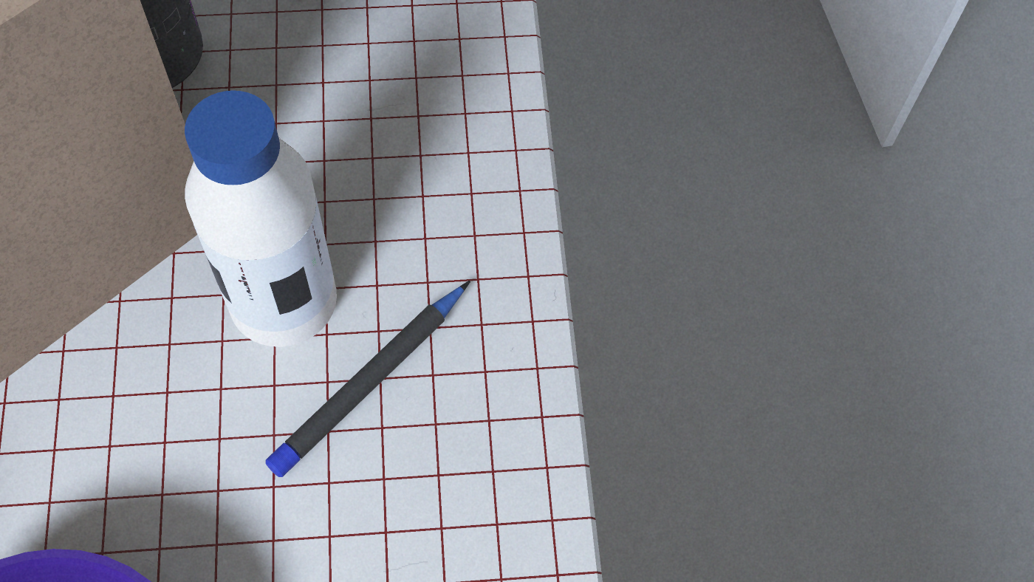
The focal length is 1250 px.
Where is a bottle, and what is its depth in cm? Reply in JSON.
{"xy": [258, 221], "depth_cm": 43.9}
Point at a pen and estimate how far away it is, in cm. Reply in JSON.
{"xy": [361, 384], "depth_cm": 50.6}
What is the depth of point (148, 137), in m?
0.475
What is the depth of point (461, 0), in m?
0.610
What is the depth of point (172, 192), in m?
0.511
